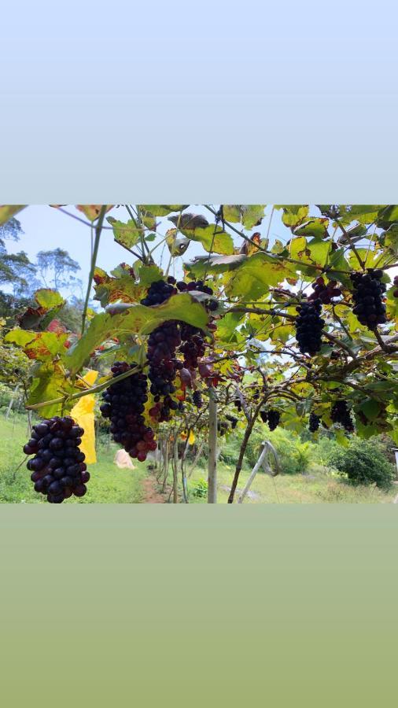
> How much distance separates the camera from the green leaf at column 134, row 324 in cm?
The photo places the green leaf at column 134, row 324 at a depth of 84.4 centimeters.
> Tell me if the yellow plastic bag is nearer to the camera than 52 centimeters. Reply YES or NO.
NO
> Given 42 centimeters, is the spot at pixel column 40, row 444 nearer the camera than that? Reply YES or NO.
NO
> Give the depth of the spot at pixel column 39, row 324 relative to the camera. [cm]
The estimated depth of the spot at pixel column 39, row 324 from the camera is 96.8 centimeters.
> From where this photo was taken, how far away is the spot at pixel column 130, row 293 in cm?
The distance from the camera to the spot at pixel column 130, row 293 is 100.4 centimeters.
